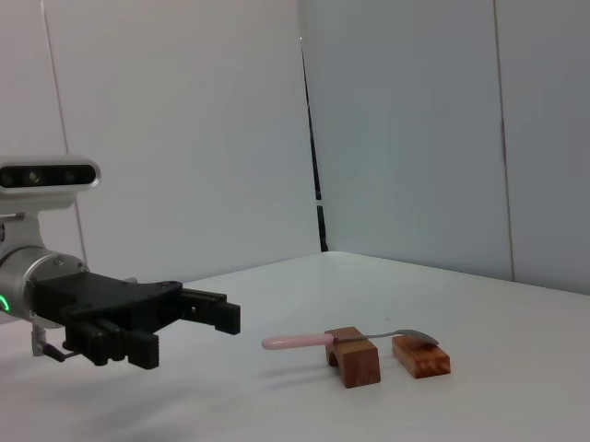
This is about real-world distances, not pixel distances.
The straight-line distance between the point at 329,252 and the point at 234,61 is 38.4 cm.
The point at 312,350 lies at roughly 54.6 cm from the camera.
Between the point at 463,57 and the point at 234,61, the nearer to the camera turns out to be the point at 463,57.
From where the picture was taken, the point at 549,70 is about 63.4 cm away.
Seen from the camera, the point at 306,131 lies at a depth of 100.8 cm.
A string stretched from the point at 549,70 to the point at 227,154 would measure 50.7 cm.
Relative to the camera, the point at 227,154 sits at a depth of 93.5 cm.
